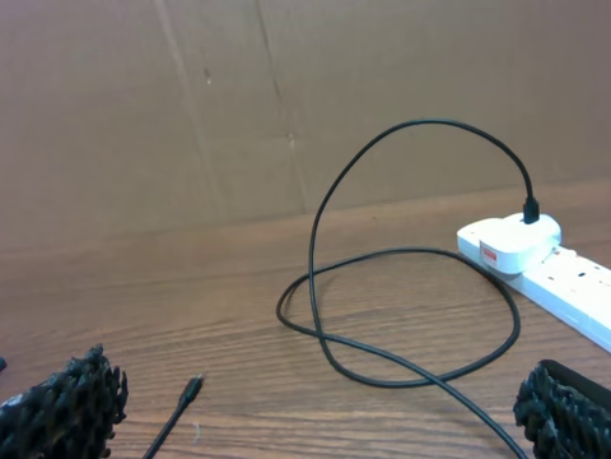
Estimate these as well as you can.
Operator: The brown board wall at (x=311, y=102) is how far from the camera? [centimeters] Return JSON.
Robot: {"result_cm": 59.1}
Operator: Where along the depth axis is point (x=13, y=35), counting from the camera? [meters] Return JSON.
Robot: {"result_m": 0.641}
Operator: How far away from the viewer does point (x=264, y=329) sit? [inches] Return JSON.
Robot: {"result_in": 16.5}
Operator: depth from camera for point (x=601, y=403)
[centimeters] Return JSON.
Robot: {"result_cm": 7.0}
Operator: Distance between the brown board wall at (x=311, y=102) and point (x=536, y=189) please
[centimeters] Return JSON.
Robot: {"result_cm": 33.9}
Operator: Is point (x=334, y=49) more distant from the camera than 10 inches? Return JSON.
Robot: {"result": true}
